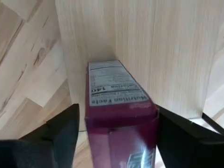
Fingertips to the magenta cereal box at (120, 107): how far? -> 2.6 cm.
